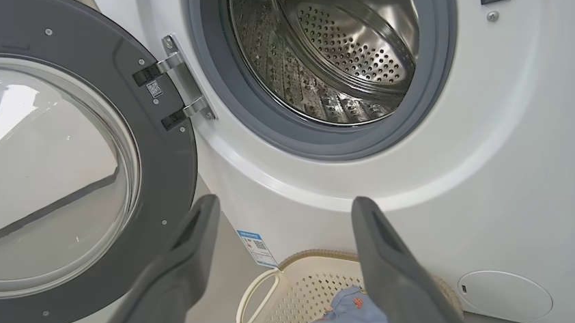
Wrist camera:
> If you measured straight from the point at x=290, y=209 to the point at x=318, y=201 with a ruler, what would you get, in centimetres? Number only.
6.2
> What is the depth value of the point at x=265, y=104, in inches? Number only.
20.2
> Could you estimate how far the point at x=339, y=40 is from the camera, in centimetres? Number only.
67.8
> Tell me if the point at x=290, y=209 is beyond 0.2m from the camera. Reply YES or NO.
YES.
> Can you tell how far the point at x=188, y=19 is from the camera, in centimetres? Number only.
42.3
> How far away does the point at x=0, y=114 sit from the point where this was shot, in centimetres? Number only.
37.3
